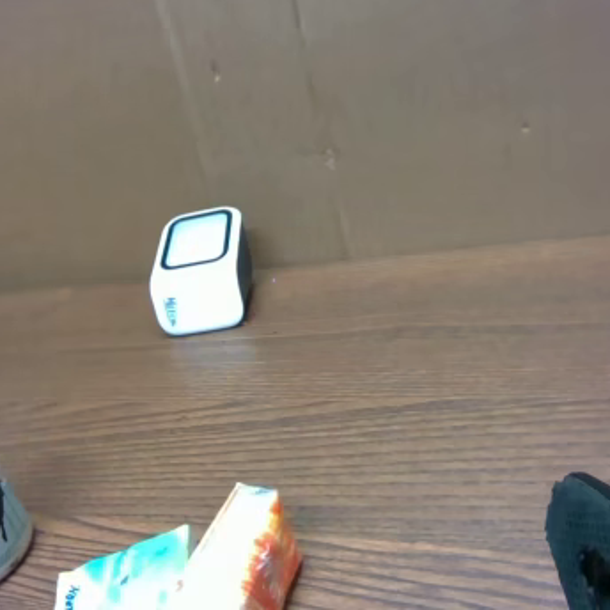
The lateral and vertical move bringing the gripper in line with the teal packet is seven centimetres left and eighteen centimetres down.
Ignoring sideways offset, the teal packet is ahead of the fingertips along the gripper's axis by twelve centimetres.
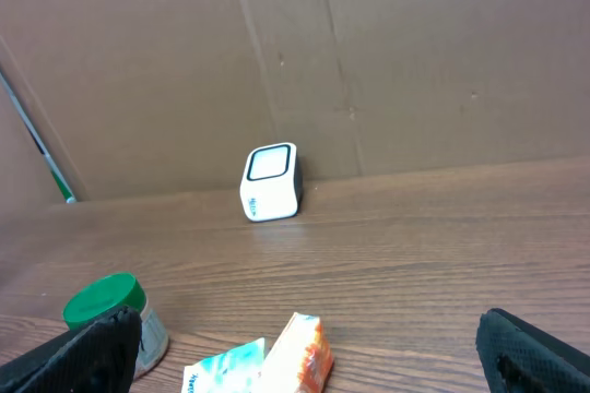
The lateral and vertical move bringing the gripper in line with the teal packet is seven centimetres left and seventeen centimetres down.
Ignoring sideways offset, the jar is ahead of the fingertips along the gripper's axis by nineteen centimetres.
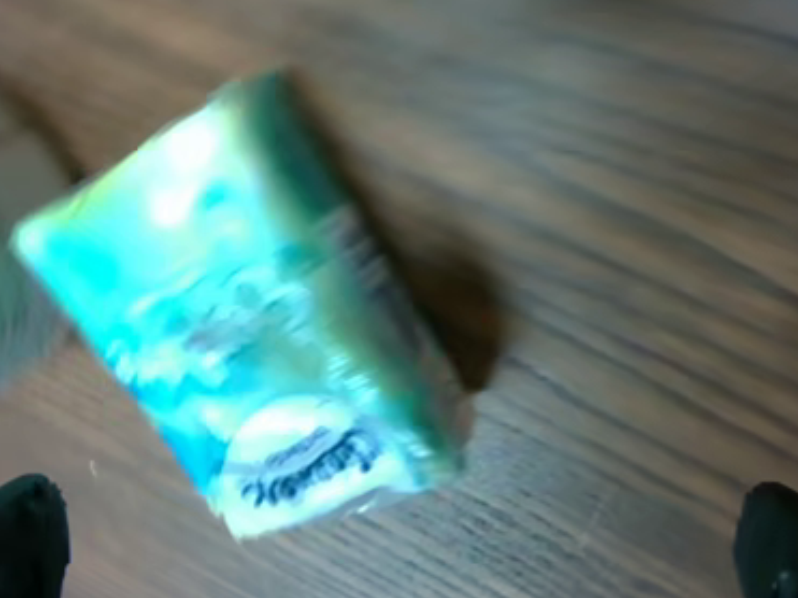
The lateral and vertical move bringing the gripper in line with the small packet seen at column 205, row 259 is three centimetres left and three centimetres up.
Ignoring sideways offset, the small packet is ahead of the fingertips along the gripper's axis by three centimetres.
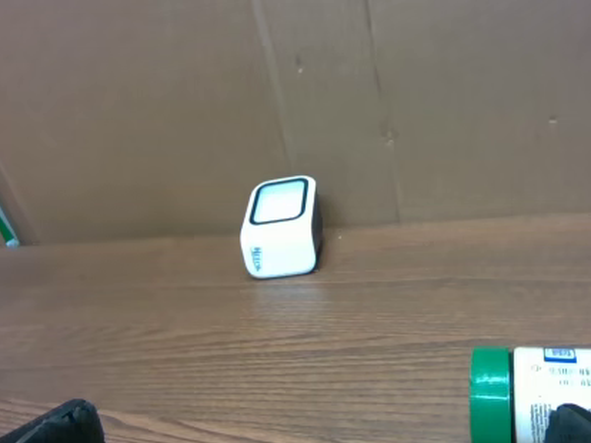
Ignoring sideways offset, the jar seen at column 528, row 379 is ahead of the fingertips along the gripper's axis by thirteen centimetres.
